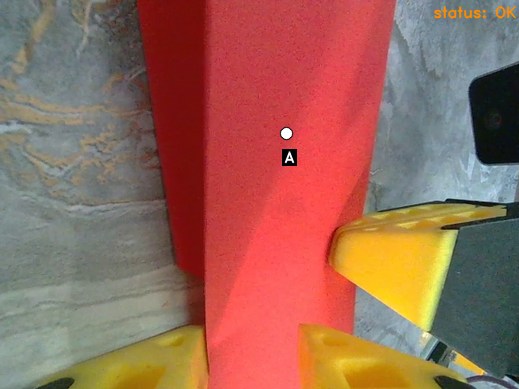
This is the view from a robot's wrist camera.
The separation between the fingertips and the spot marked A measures 2 in.
